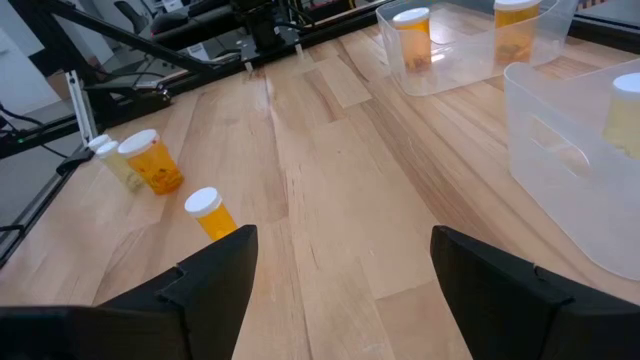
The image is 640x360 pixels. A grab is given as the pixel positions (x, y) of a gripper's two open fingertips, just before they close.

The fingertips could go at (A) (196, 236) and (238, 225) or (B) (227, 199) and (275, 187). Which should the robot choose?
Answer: A

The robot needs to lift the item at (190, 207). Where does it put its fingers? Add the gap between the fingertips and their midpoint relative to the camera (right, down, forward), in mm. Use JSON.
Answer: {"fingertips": [[191, 243], [244, 207]], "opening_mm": 49, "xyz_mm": [-80, 34, 258]}

